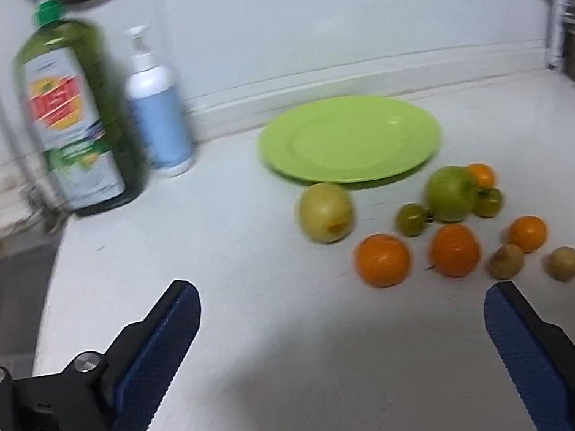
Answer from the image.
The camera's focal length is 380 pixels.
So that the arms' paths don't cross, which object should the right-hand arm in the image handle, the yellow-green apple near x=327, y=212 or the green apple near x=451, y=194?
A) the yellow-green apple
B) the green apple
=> B
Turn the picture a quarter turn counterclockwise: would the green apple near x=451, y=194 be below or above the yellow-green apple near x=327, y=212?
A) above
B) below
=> A
